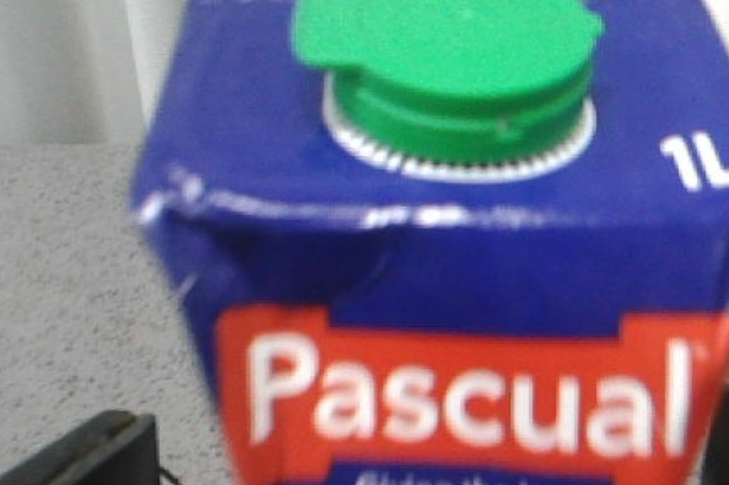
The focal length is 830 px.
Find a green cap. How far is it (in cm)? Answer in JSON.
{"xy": [457, 61], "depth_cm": 8.2}
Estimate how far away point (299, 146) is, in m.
0.082
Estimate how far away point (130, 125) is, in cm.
56.3
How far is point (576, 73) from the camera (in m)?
0.082
